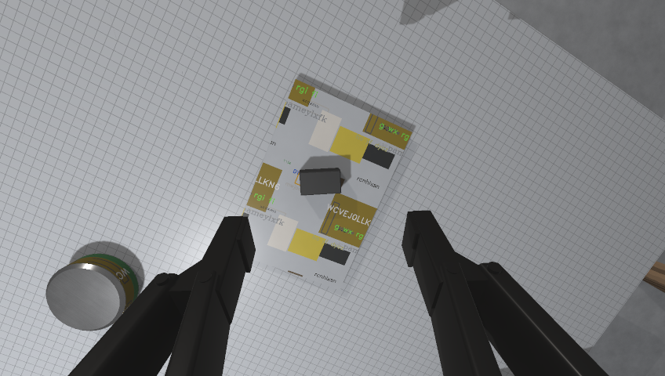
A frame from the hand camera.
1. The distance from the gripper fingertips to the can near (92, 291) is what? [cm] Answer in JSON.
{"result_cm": 34.3}
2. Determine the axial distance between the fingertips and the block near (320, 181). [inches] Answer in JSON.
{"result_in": 6.5}
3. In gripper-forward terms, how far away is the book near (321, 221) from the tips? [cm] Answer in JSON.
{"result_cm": 16.6}
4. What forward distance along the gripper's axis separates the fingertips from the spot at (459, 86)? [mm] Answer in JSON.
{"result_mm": 252}
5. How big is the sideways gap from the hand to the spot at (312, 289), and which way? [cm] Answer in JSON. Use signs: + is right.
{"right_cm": -2.0}
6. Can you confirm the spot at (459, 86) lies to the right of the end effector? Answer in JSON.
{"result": true}
